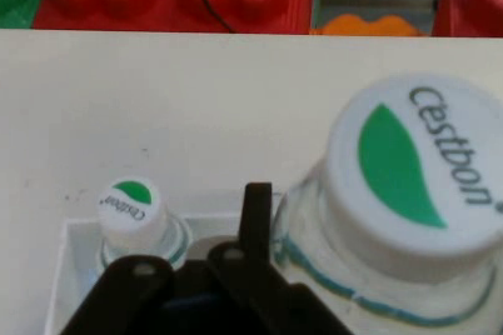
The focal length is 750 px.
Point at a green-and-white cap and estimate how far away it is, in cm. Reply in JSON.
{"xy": [133, 214], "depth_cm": 35.8}
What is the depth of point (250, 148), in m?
0.61
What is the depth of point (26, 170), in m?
0.61
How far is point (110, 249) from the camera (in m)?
0.37
